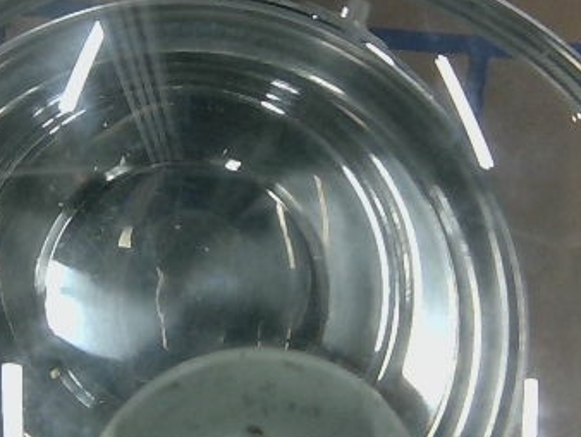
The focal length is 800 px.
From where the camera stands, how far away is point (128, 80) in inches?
9.01

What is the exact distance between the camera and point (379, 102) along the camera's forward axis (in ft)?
0.785

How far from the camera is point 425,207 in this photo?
263 millimetres

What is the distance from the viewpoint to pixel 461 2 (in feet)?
0.688

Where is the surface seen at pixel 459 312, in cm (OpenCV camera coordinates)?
(5.5, 3.1, 27.3)

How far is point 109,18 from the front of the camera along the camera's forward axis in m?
0.211

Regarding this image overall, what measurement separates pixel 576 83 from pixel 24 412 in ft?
0.606

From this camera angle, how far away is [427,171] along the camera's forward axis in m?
0.254

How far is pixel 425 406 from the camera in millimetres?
283

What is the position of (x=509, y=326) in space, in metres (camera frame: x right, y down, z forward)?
(0.069, 0.034, 0.264)

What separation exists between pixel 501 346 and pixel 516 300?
0.016m

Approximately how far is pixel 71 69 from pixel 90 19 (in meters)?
0.017

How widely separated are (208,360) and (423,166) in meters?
0.118

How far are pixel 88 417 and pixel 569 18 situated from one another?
1.075 ft

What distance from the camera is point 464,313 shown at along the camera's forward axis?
0.893 feet

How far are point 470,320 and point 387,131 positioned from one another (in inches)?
2.78

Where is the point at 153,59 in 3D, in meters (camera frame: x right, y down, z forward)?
(-0.039, -0.046, 0.226)

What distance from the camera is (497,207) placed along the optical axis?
0.825 feet
